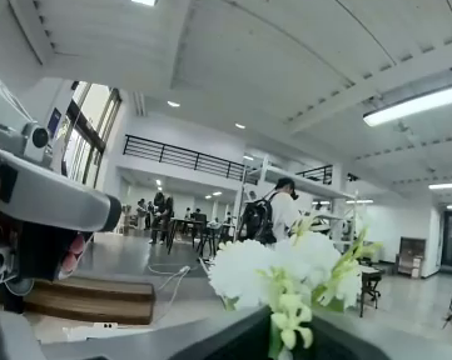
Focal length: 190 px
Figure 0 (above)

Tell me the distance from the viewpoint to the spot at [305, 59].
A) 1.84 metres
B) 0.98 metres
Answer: A
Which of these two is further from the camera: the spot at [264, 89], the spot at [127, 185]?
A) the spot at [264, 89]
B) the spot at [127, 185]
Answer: B
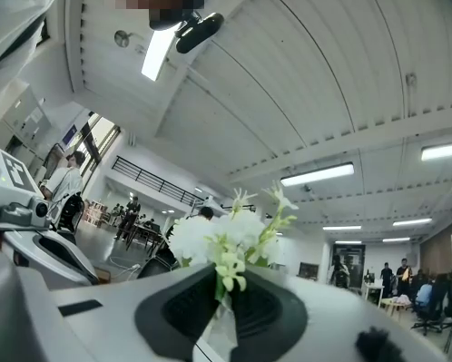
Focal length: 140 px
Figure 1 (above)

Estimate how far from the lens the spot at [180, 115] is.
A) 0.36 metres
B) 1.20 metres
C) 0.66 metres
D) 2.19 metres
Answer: D
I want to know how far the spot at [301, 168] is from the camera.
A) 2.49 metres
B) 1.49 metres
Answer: A
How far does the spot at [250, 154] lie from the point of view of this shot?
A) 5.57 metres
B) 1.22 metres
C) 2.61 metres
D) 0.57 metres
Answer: C
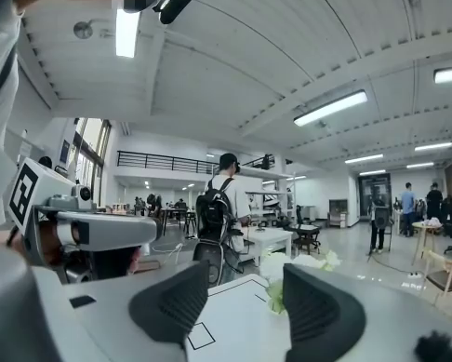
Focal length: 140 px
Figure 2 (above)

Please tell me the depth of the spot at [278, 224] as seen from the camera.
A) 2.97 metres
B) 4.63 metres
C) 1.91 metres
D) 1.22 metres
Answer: A
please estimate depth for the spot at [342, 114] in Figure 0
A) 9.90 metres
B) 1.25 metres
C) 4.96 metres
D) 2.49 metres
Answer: D
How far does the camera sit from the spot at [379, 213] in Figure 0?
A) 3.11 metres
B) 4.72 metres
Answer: B
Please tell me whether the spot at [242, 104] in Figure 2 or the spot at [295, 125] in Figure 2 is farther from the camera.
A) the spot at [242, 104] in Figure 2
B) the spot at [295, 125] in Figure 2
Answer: B
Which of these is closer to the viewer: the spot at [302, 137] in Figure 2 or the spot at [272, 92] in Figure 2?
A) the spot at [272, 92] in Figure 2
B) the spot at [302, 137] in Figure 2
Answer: A
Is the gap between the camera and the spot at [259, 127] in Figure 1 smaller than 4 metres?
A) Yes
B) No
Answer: A
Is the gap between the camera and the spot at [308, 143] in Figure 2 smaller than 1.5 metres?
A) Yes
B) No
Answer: B
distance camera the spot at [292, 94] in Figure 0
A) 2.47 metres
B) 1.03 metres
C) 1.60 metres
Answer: A
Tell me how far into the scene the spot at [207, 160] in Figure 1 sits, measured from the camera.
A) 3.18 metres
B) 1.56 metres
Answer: A
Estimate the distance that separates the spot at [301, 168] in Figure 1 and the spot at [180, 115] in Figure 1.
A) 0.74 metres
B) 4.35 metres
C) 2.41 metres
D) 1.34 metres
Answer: C
